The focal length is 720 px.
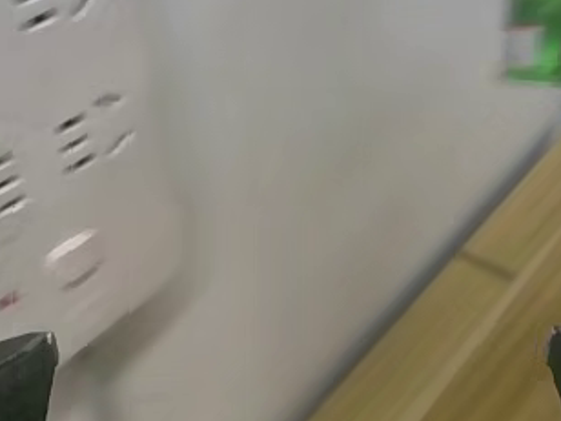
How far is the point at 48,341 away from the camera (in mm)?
97

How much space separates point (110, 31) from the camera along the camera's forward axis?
0.617 ft

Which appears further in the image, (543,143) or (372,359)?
(543,143)

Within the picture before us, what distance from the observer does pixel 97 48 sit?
0.186 meters

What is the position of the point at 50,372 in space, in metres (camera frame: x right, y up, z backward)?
(-0.032, -0.022, -0.095)

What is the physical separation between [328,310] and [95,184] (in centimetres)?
21.8

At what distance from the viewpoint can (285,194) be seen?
0.325 metres

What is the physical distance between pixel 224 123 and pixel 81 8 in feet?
0.339

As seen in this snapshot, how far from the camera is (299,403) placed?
39.4 centimetres

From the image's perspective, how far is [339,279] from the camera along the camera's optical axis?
1.281 ft

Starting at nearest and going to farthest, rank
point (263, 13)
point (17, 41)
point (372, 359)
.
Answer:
1. point (17, 41)
2. point (263, 13)
3. point (372, 359)

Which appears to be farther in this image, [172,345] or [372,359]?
[372,359]

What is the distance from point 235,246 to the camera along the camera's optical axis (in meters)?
0.303

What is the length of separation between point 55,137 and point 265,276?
163 millimetres

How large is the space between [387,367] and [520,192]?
207 mm

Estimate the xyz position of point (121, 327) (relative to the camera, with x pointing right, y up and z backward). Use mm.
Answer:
(-58, -42, -256)

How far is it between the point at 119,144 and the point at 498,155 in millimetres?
399

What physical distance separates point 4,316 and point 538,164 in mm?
500

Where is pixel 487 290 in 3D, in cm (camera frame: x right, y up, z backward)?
(13.5, -5.3, -47.3)

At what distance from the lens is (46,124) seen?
0.586ft

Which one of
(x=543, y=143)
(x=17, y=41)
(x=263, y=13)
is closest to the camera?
(x=17, y=41)

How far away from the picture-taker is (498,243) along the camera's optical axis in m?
0.514
